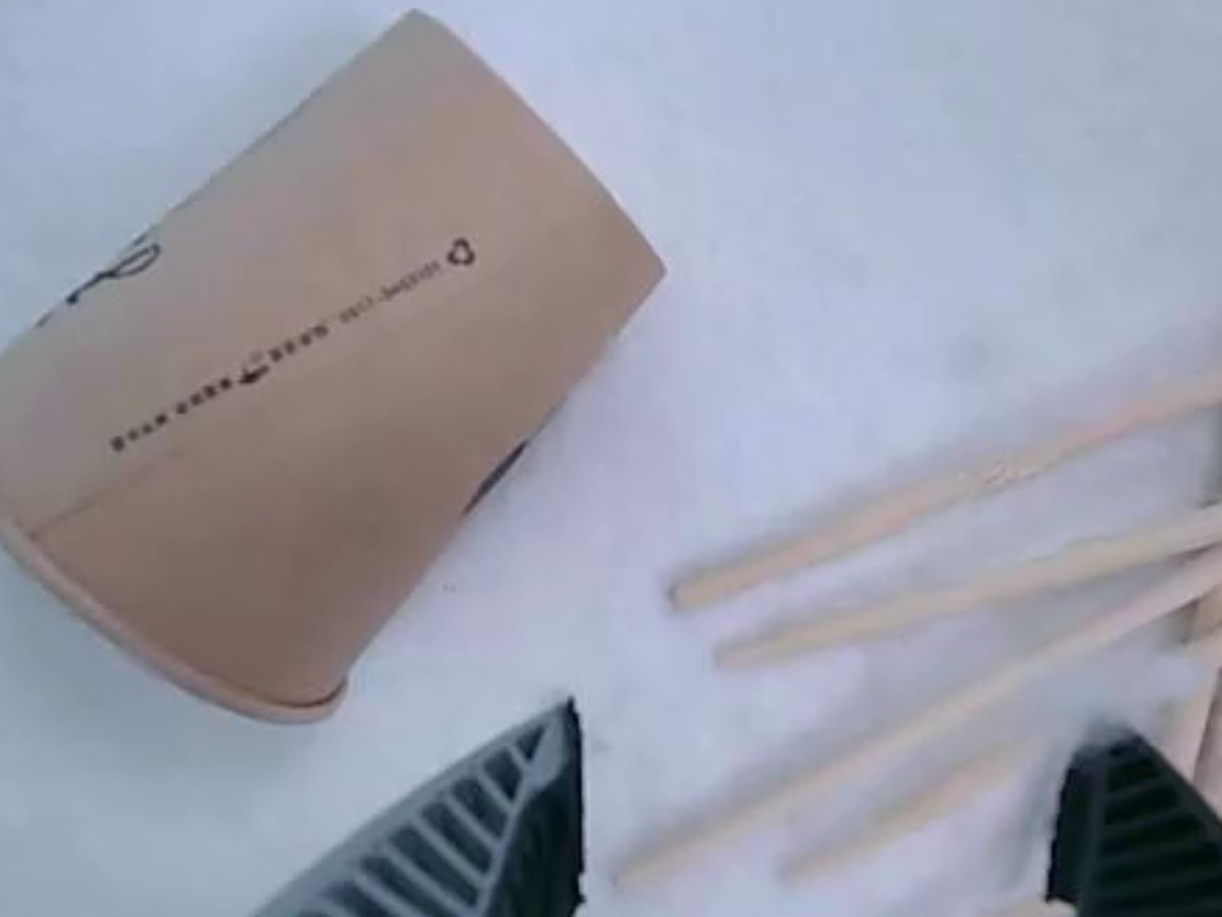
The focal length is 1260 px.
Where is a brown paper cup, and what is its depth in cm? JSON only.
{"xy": [239, 440], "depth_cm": 15.9}
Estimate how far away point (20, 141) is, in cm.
22.5
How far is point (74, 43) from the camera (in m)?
0.22
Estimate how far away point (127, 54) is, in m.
0.22
